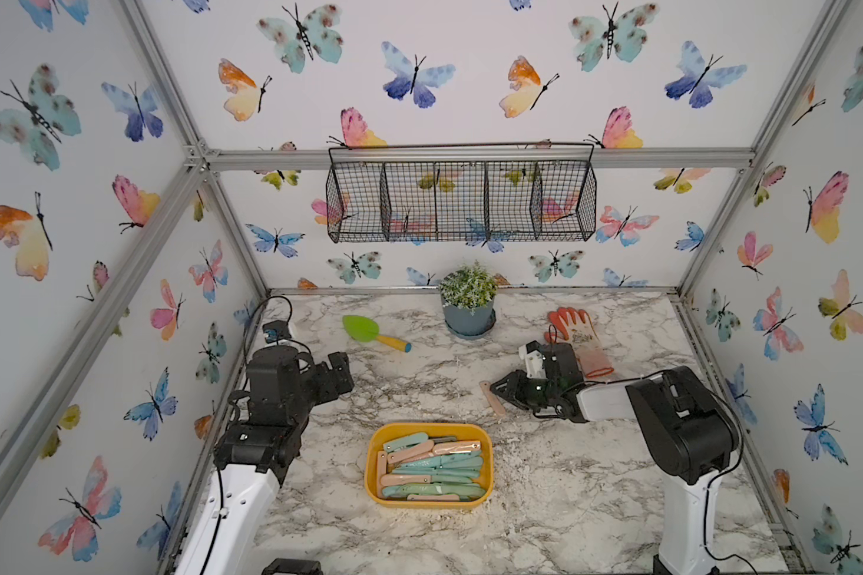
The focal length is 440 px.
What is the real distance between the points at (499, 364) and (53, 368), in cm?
81.3
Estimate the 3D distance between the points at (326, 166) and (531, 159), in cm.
43.6
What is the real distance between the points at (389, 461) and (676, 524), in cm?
52.6
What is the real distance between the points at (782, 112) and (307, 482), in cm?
118.7
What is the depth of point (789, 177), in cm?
89.8
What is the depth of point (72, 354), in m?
0.603
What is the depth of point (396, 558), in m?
0.809
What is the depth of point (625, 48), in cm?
81.7
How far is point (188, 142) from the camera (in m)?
0.907
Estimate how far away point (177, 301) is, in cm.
92.3
